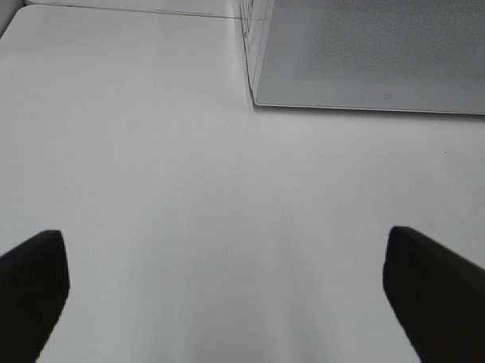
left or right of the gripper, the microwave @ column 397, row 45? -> right
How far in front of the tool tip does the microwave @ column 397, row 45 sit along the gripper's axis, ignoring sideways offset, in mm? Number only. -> 381
